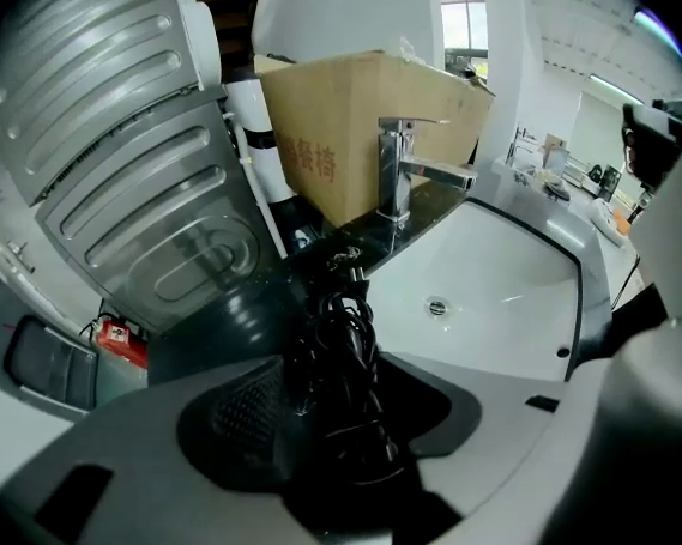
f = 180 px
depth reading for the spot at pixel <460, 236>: 0.33 meters
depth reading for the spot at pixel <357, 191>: 0.40 meters
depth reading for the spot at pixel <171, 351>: 0.19 meters
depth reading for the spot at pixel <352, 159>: 0.35 meters
